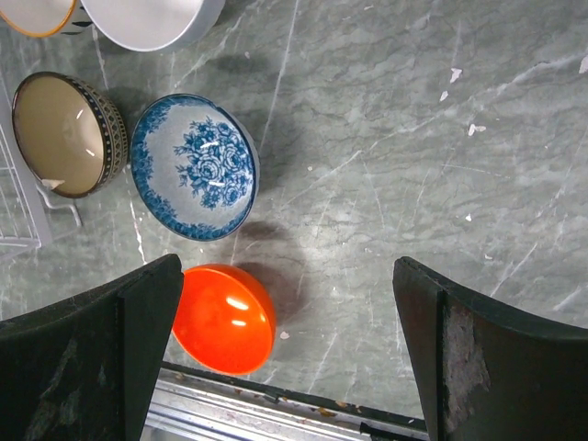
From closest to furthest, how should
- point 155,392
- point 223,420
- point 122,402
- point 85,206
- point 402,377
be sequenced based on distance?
point 122,402 → point 402,377 → point 85,206 → point 223,420 → point 155,392

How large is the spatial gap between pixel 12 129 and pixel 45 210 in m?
0.132

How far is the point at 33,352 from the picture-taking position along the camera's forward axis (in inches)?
2.49

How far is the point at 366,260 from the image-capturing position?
0.323 meters

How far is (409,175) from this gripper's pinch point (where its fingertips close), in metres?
0.172

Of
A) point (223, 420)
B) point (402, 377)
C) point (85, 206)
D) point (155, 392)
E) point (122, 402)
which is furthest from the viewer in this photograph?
point (155, 392)

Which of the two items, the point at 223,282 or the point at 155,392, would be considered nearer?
the point at 223,282

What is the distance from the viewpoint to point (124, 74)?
34.9 cm

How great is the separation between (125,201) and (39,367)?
0.370 metres

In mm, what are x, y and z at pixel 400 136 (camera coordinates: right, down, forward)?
(77, -63, 281)

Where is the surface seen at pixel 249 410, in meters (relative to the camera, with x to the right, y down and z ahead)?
(-0.063, 0.236, 0.440)

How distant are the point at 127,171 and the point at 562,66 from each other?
0.392 m

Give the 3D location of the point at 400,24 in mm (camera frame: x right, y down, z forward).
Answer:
(71, -139, 257)

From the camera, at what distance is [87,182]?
1.162 ft

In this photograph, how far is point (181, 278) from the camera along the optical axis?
0.146m

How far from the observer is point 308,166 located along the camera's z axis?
0.314m

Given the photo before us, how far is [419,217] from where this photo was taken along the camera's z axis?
11.61 inches

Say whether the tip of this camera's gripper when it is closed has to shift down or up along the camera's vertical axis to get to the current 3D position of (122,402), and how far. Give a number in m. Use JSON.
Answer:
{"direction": "down", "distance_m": 0.033}

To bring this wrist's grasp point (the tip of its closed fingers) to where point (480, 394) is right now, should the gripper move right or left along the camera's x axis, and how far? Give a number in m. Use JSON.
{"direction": "right", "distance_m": 0.044}

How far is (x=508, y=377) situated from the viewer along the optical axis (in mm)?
70

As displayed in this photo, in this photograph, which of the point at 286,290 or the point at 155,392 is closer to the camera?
the point at 286,290

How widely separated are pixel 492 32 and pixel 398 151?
3.91 inches

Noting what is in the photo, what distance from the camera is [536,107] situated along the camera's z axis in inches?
9.64

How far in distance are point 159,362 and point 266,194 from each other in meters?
0.226

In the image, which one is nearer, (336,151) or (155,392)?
(336,151)

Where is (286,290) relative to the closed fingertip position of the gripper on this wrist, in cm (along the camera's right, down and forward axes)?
(-1.2, 5.6, 21.4)

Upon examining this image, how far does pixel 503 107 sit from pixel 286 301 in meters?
0.255
